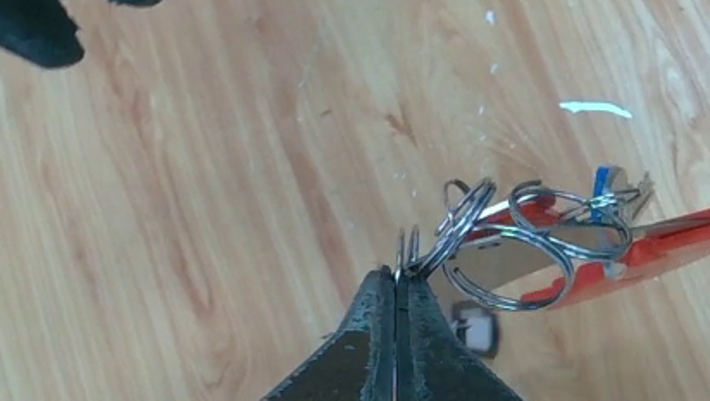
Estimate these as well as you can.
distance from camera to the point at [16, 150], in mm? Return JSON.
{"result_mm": 533}
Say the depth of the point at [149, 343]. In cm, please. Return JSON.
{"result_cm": 46.5}
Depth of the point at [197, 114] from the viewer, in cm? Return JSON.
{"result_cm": 45.8}
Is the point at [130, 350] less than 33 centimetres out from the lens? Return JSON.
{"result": false}
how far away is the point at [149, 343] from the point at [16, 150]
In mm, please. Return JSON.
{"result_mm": 178}
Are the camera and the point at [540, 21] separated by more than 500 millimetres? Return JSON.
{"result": false}
